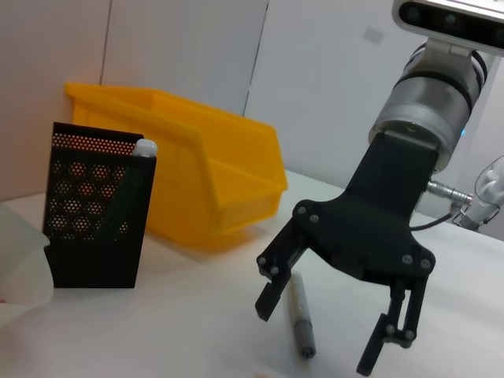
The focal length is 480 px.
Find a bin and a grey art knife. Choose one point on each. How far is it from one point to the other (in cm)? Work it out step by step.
Bin: pixel (198, 174), depth: about 44.0 cm
Grey art knife: pixel (299, 317), depth: about 37.2 cm
Offset across the image: about 14.2 cm
Depth offset = 44.0 - 37.2 = 6.8 cm
Straight-line distance = sqrt(offset across the image^2 + depth offset^2) = sqrt(14.2^2 + 6.8^2) = 15.7 cm
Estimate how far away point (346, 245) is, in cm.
29.0
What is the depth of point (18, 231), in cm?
32.3
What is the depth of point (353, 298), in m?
0.455
